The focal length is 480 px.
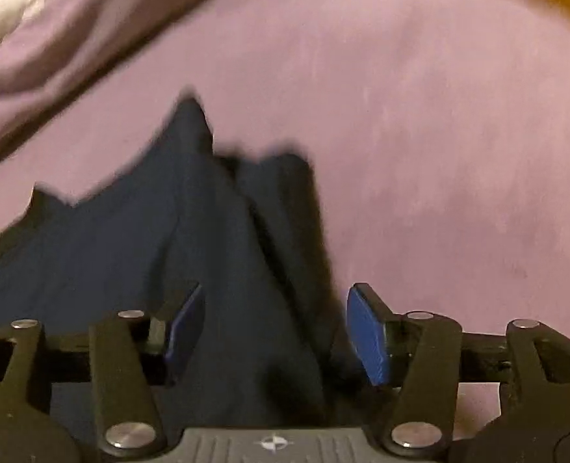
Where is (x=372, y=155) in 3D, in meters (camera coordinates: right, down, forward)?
(0.059, -0.050, 0.320)

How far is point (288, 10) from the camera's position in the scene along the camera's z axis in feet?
1.688

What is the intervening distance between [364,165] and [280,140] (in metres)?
0.091

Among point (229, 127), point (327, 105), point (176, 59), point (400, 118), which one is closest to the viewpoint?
point (400, 118)

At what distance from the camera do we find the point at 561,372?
2.96 inches

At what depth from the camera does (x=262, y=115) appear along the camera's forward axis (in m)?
0.419

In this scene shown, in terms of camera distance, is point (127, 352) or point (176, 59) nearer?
point (127, 352)

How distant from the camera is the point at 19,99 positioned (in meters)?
0.671

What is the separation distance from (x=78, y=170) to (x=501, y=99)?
1.497 ft

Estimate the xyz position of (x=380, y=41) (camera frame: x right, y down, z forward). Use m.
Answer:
(0.086, -0.167, 0.401)

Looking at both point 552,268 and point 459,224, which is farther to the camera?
point 459,224

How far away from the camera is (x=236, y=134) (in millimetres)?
419

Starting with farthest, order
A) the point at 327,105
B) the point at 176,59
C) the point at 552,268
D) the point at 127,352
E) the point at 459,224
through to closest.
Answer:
the point at 176,59 > the point at 327,105 > the point at 459,224 > the point at 552,268 > the point at 127,352

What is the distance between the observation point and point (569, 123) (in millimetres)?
253

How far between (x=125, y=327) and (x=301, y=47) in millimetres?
418

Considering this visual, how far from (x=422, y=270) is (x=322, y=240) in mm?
71

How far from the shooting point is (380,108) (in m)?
0.349

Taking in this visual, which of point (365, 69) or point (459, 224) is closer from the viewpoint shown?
point (459, 224)

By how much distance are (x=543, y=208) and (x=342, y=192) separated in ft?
0.426

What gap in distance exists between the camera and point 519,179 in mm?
250

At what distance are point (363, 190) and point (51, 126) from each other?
561 mm

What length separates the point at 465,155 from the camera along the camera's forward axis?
0.918 feet

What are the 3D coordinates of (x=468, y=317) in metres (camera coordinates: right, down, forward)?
(0.090, 0.044, 0.226)
